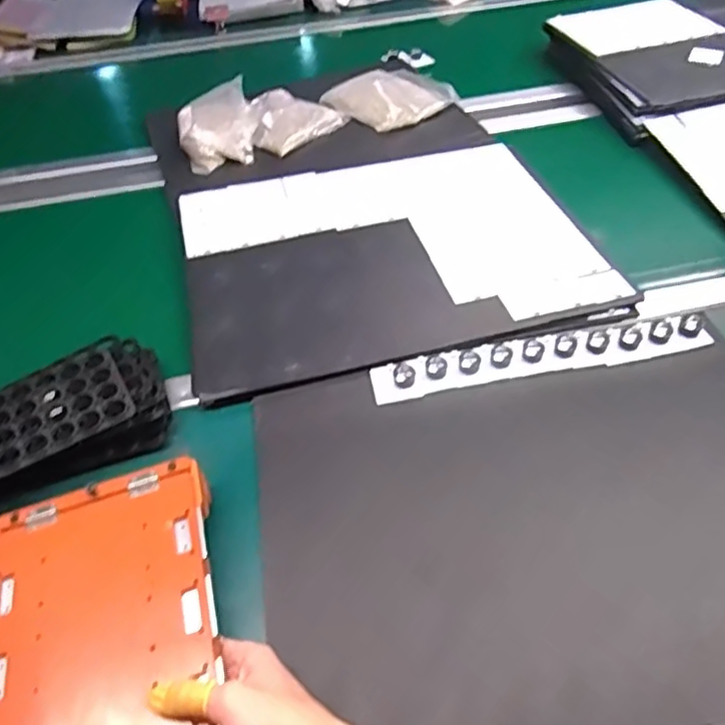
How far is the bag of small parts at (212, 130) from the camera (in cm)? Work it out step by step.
Edges: (220, 84), (248, 164)
True span ≈ 13.3 cm
Apparent span = sqrt((248 - 220)^2 + (164 - 84)^2) = 85 px
Focal length ≈ 610 px
Depth = focal length * true span / apparent span = 610 * 13.3 / 85 = 95.4 cm
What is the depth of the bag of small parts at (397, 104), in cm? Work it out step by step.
Edges: (320, 102), (458, 97)
True span ≈ 23.0 cm
Apparent span = sqrt((458 - 320)^2 + (102 - 97)^2) = 138 px
Depth = focal length * true span / apparent span = 610 * 23.0 / 138 = 101.7 cm
